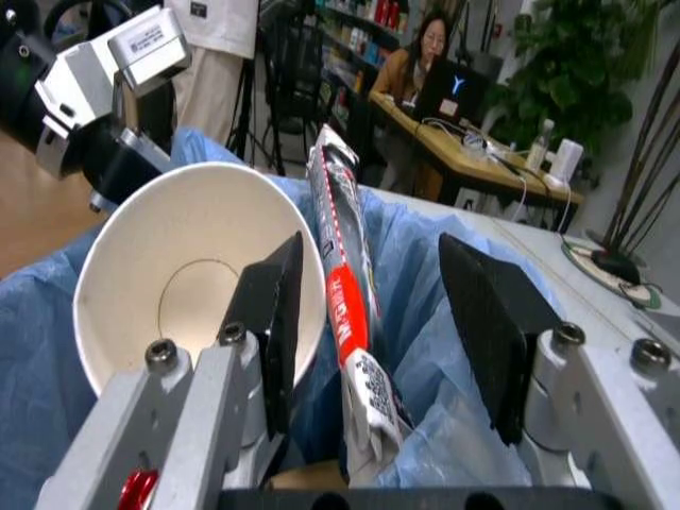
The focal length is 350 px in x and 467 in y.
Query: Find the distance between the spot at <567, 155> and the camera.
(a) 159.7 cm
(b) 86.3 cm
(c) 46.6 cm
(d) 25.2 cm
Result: a
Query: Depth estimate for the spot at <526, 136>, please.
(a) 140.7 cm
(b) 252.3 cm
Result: b
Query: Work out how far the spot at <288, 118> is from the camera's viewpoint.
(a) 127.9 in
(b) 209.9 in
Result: a
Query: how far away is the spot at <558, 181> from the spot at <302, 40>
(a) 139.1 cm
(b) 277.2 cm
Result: b
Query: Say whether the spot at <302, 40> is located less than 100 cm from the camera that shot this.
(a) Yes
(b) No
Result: b
